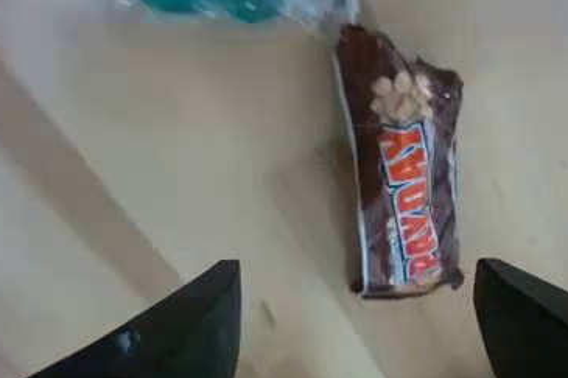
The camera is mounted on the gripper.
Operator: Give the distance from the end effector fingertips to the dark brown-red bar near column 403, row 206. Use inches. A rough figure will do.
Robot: about 2in
